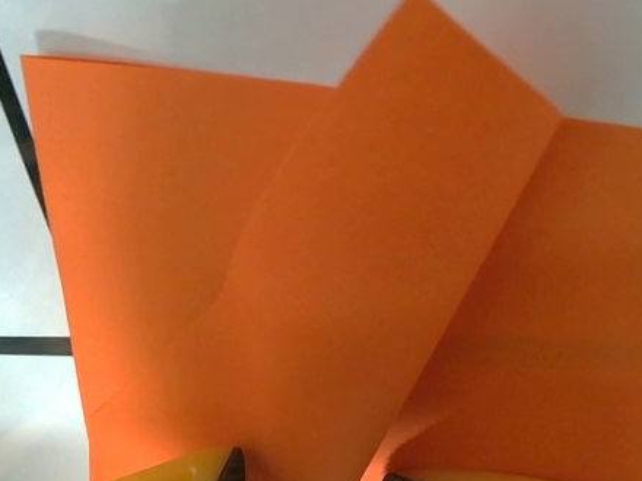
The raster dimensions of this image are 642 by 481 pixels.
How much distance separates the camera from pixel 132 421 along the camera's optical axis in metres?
0.093

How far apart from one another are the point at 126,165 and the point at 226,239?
1.6 cm

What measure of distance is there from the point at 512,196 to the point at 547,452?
0.119 ft

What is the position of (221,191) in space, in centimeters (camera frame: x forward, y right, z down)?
(7.5, -1.3, -0.6)

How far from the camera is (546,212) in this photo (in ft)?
0.212

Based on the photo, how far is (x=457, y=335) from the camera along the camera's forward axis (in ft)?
0.241

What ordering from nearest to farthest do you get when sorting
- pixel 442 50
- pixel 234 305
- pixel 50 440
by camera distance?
pixel 442 50, pixel 234 305, pixel 50 440

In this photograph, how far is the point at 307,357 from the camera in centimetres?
8.0

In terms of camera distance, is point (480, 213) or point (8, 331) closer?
point (480, 213)

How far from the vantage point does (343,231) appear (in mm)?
71

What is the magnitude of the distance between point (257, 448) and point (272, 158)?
0.046 meters

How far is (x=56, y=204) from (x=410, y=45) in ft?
0.174

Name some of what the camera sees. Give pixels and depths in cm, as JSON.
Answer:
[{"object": "paper", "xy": [366, 270], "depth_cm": 7.2}]

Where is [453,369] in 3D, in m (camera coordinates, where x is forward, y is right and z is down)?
(0.075, 0.017, 0.017)

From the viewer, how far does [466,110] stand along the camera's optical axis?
0.062 m

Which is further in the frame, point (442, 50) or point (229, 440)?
point (229, 440)

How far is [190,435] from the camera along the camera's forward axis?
0.300ft

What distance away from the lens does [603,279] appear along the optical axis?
66mm
